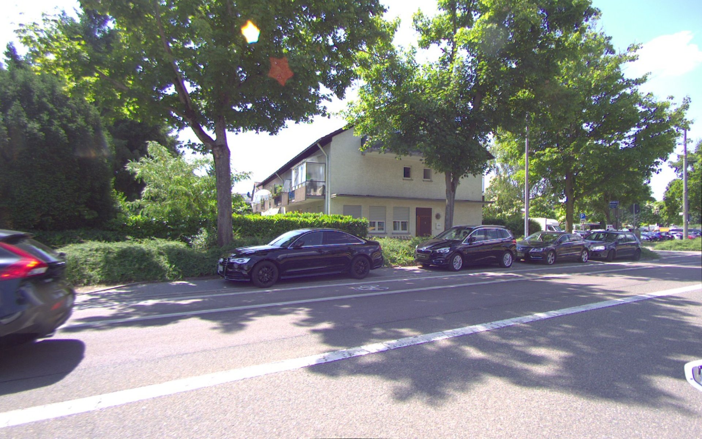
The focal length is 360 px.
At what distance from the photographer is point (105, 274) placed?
3.83 metres

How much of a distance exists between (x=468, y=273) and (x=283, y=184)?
22.8 m

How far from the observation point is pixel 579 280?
32.2 feet

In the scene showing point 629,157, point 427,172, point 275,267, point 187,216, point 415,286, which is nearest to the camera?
point 415,286

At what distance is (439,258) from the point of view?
1266 cm

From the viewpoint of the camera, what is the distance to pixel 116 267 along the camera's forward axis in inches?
155

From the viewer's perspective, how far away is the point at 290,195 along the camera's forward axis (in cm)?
2644

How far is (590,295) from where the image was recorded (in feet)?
24.4

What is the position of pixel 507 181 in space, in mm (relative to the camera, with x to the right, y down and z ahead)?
(13615, -3453, 31889)

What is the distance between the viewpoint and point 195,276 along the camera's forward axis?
10291mm

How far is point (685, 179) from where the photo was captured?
105ft

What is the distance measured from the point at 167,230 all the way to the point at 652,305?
581 inches

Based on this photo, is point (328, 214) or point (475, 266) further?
point (328, 214)

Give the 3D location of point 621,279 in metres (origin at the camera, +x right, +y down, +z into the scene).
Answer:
(7.47, 1.53, 10.03)

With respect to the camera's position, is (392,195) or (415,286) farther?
(392,195)

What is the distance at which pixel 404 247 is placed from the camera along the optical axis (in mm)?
14901

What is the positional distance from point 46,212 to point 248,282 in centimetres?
841

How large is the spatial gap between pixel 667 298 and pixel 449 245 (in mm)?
6231

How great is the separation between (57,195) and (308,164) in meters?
16.7

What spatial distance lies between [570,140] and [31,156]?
77.1 feet

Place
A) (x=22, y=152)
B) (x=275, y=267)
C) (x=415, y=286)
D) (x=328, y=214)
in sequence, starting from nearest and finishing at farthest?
(x=415, y=286) < (x=275, y=267) < (x=22, y=152) < (x=328, y=214)

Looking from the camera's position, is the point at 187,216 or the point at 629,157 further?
the point at 629,157

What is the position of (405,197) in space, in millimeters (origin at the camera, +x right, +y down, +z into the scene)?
(3456, -1592, 24015)
